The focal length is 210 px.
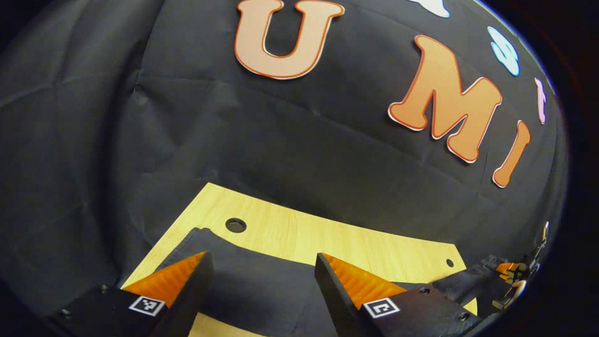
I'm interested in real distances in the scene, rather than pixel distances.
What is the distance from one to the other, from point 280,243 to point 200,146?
0.467 meters

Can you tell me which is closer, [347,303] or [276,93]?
[347,303]

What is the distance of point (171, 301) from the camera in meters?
0.065

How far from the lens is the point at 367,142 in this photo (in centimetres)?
54.7

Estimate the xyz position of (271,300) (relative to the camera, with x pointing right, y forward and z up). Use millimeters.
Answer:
(-42, 325, -304)

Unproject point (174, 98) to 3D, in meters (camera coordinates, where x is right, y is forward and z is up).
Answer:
(-0.404, 0.541, 0.271)

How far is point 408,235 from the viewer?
0.715m

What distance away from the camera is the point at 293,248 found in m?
0.501

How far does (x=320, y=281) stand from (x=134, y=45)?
2.558 feet

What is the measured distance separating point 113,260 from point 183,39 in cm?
105.7

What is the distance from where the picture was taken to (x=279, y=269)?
16.21 inches

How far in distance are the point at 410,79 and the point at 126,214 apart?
3.621 ft

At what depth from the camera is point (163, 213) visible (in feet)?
2.204

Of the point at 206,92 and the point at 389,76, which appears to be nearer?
the point at 389,76

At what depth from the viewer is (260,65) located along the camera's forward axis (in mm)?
499

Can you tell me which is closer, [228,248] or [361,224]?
[228,248]

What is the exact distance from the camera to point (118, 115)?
1.416ft
